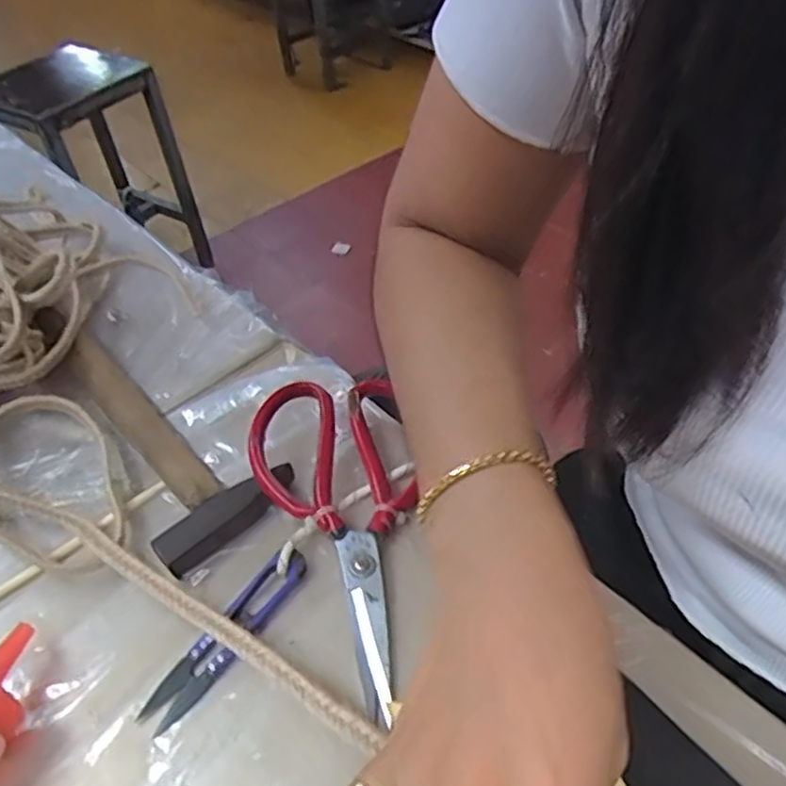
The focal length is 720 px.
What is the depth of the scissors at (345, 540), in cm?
37.3
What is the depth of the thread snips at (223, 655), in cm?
34.5
